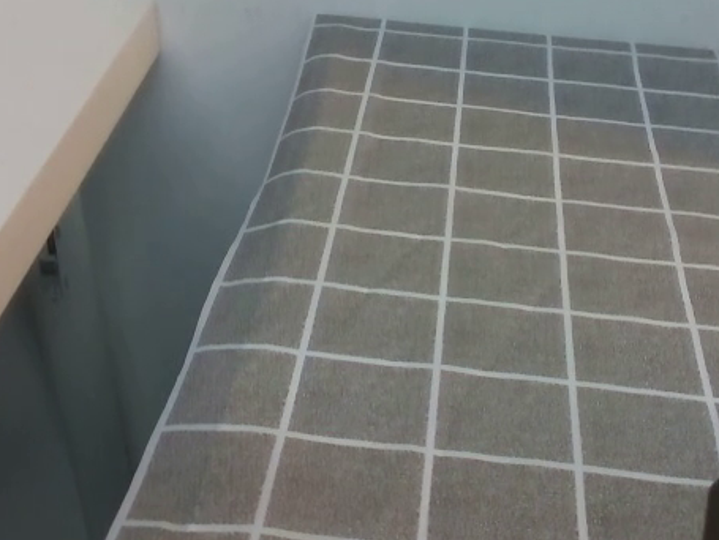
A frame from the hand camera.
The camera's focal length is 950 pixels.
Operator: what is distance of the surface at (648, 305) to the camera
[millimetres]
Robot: 375 millimetres
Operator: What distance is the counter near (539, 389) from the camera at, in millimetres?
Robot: 337 millimetres
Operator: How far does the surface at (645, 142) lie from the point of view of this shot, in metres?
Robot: 0.476 metres
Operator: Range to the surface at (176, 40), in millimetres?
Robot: 598 millimetres
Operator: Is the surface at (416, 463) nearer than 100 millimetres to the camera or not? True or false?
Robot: false
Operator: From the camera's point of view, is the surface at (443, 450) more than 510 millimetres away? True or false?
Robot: false
